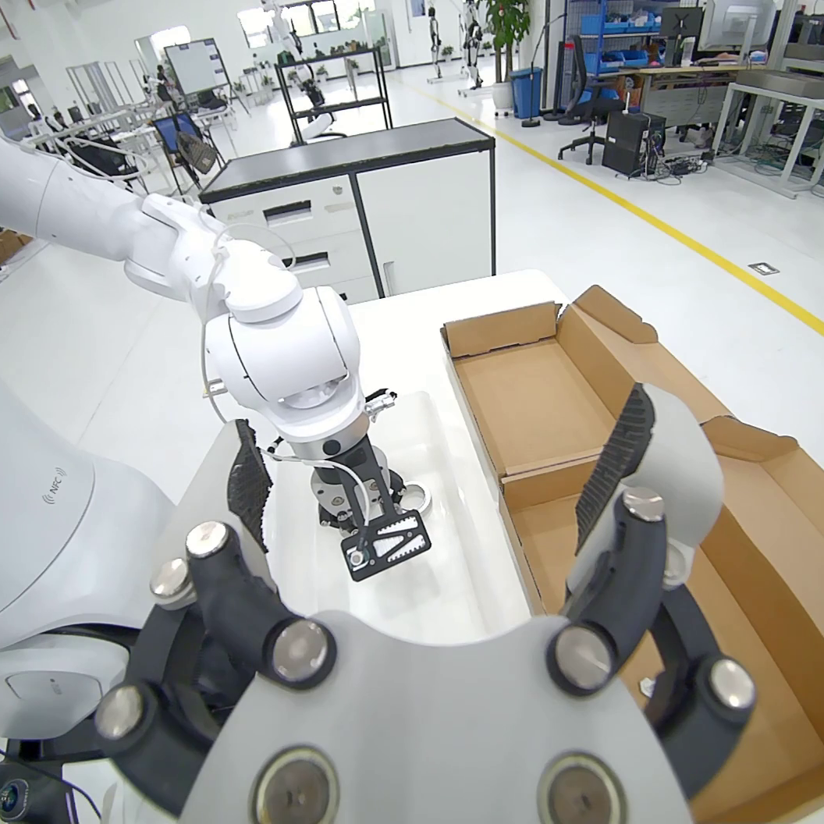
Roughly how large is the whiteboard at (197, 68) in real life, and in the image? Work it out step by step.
Real size ≈ 57.2 cm
Edge pixels: (189, 42), (205, 90)
Size in the image = sqrt((205 - 189)^2 + (90 - 42)^2) = 51 px
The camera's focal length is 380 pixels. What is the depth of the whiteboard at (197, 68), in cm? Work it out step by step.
Depth = focal length * real size / size in the image = 380 * 57.2 / 51 = 426.2 cm
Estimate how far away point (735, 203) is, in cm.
259.4
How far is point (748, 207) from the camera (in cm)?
253.4
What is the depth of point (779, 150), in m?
3.115
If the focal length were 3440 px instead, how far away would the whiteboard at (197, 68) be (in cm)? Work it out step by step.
Depth = focal length * real size / size in the image = 3440 * 57.2 / 51 = 3858.2 cm
